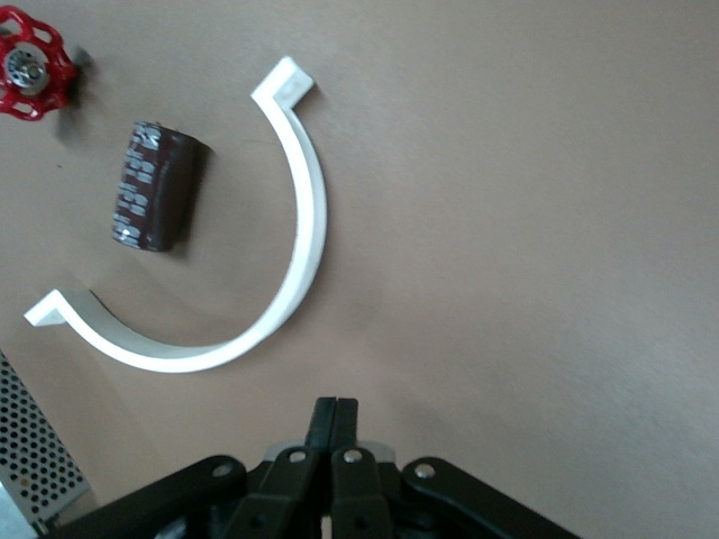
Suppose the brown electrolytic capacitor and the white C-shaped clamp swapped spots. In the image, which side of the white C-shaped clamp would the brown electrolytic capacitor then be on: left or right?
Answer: Right.
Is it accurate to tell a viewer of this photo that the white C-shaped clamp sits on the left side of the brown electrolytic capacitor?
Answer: No.
